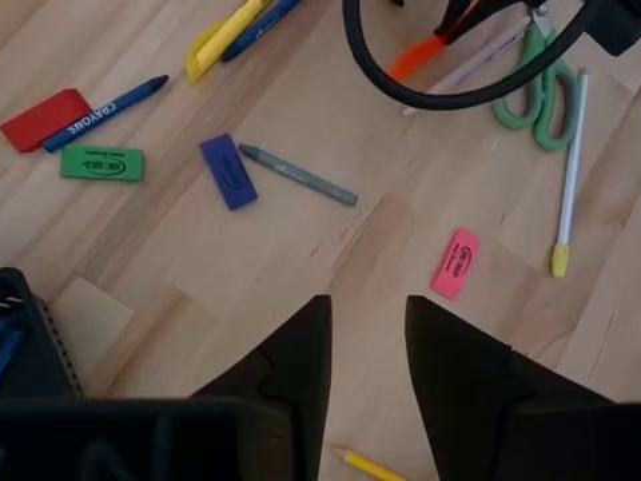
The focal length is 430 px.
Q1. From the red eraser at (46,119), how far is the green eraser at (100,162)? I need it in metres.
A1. 0.041 m.

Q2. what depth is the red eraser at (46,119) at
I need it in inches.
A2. 10.6 in.

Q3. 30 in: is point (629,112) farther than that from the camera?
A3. No.

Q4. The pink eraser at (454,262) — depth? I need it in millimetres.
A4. 313 mm.

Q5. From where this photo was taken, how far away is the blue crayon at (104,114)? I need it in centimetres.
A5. 27.6 cm.

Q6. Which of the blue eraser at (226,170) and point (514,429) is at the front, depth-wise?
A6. Point (514,429).

